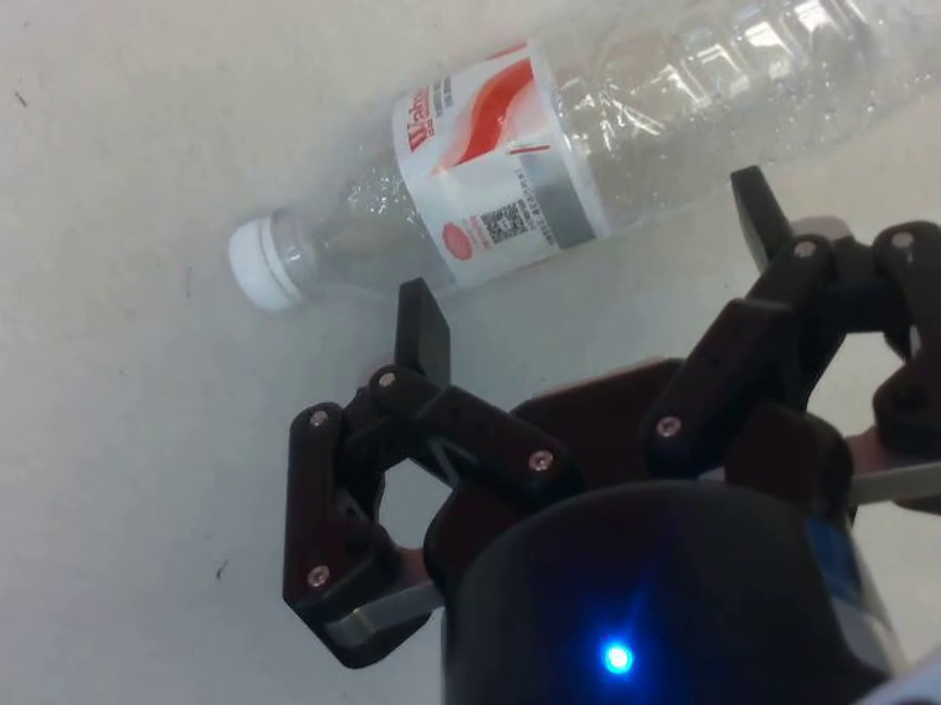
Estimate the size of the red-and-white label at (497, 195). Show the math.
Actual size ≈ 6.1 cm
Edge pixels: (454, 75), (523, 265)
Apparent size = √((523 - 454)² + (265 - 75)²) = 202 px
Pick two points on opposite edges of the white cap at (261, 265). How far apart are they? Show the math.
Actual size ≈ 3.0 cm
Edge pixels: (245, 225), (279, 310)
Apparent size = √((279 - 245)² + (310 - 225)²) = 92 px
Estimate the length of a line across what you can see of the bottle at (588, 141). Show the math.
Actual size ≈ 6.5 cm
Edge pixels: (541, 32), (627, 230)
Apparent size = √((627 - 541)² + (230 - 32)²) = 216 px
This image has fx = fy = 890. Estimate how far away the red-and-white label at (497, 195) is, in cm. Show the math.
Depth = focal length · actual size / apparent size = 890 · 6.1 / 202 = 26.9 cm
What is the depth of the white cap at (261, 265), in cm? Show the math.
Depth = focal length · actual size / apparent size = 890 · 3.0 / 92 = 29.0 cm
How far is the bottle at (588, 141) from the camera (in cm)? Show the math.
Depth = focal length · actual size / apparent size = 890 · 6.5 / 216 = 26.8 cm
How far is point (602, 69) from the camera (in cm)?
24.9
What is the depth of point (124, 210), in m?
0.33
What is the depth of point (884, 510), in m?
0.44
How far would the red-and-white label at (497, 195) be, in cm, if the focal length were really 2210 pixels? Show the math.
Depth = focal length · actual size / apparent size = 2210 · 6.1 / 202 = 66.7 cm
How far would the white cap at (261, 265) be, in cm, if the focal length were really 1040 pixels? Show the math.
Depth = focal length · actual size / apparent size = 1040 · 3.0 / 92 = 33.9 cm
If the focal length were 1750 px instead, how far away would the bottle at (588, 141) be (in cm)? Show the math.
Depth = focal length · actual size / apparent size = 1750 · 6.5 / 216 = 52.7 cm
